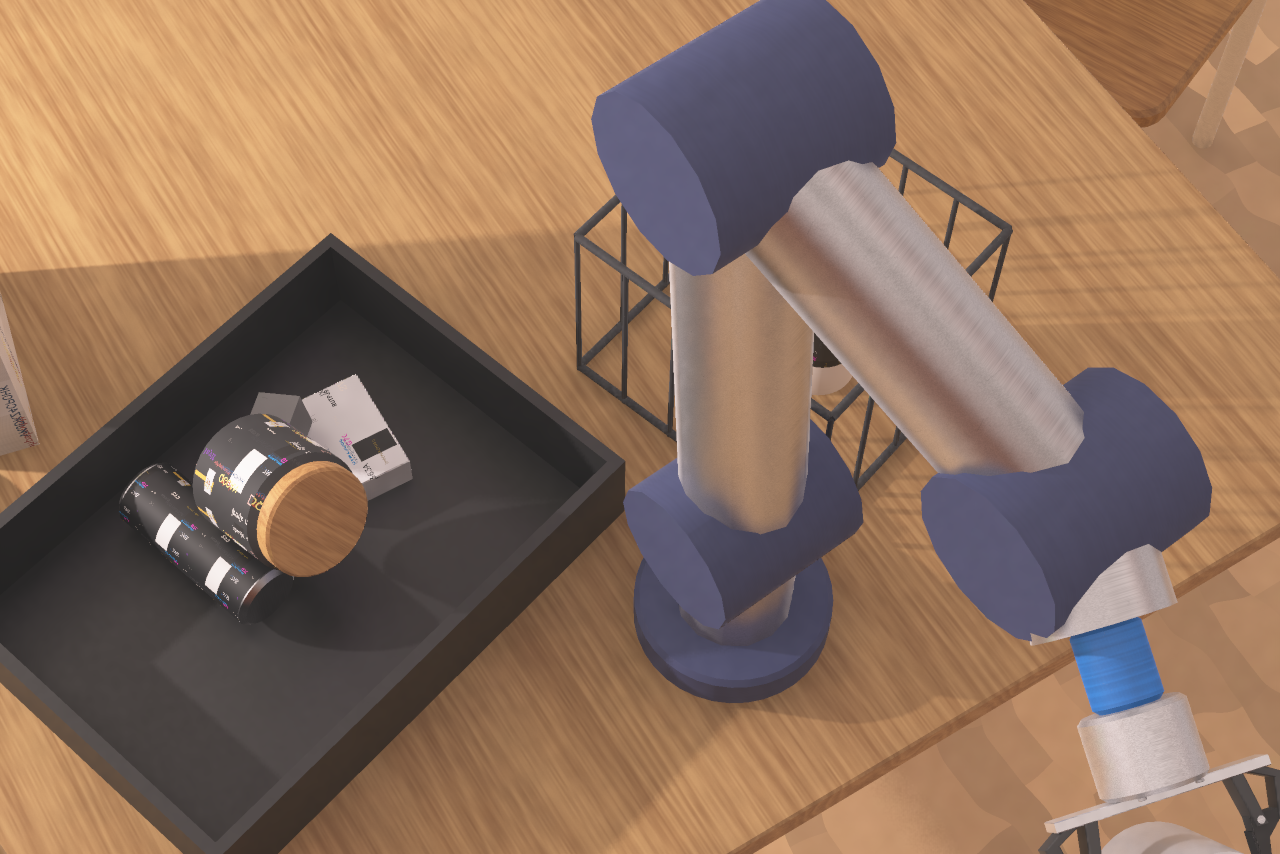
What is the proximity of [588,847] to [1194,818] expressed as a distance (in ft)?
3.929

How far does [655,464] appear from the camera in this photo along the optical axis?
65.27 inches

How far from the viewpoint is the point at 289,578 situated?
1569mm

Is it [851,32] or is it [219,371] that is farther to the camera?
[219,371]

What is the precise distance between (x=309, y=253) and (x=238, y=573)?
0.264m

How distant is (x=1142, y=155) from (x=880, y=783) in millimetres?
947

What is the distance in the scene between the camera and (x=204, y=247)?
5.753 ft

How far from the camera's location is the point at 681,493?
4.615 feet

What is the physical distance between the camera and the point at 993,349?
116.0 centimetres

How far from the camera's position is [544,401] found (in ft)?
5.240

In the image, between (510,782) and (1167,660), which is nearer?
(510,782)

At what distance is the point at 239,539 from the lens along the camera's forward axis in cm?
149.9

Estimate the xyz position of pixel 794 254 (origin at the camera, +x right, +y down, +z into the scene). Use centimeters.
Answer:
(8.0, -8.9, 113.4)

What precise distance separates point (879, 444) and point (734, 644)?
0.222 metres

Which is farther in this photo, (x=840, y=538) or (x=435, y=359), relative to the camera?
(x=435, y=359)

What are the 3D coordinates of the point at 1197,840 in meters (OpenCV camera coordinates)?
(0.302, 0.224, 1.189)

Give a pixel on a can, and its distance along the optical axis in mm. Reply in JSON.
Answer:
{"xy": [200, 545], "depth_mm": 1557}

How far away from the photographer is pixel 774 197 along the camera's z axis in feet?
3.640
